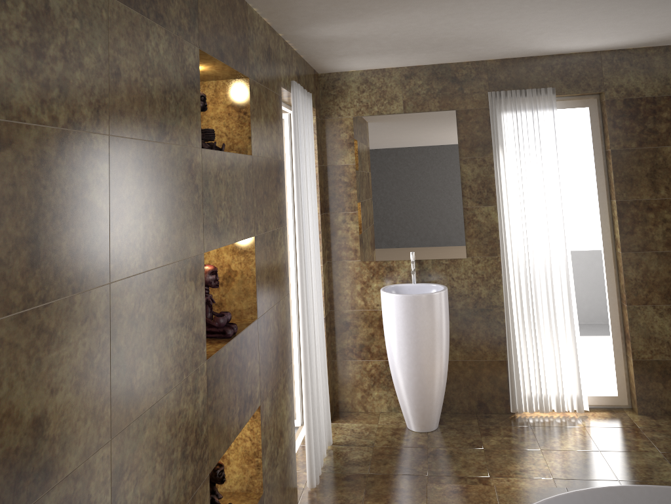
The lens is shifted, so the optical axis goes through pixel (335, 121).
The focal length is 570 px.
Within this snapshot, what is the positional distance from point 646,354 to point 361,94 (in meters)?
2.66

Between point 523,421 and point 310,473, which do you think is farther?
point 523,421

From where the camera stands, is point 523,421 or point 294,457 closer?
point 294,457

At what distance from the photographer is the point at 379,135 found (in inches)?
168

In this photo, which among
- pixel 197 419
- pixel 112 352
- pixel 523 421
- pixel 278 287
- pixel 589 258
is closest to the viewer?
pixel 112 352

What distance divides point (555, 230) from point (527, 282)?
0.41 metres

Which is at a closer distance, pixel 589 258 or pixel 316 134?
pixel 316 134

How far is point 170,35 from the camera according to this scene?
1790mm

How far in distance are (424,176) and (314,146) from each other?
3.04ft

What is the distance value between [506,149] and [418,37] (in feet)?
3.92

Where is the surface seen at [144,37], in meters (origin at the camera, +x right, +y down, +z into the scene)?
(-0.55, -0.24, 1.62)

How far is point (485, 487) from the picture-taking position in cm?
279

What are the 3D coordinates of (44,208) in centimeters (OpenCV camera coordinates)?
(-59, 18, 115)

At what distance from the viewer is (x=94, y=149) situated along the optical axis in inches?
52.6

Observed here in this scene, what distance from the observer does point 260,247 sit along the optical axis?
259cm

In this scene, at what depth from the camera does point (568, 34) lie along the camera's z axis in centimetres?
356

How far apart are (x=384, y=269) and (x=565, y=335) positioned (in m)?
1.31

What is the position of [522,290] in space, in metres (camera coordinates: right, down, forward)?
(1.32, 1.19, 3.99)

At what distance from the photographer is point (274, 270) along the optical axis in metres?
2.80

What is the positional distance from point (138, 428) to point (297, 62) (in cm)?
251

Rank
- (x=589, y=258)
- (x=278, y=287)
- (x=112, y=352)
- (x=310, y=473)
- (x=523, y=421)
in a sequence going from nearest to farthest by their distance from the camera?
(x=112, y=352) < (x=278, y=287) < (x=310, y=473) < (x=523, y=421) < (x=589, y=258)

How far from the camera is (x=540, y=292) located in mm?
3950

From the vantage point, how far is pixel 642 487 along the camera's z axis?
2.57 m
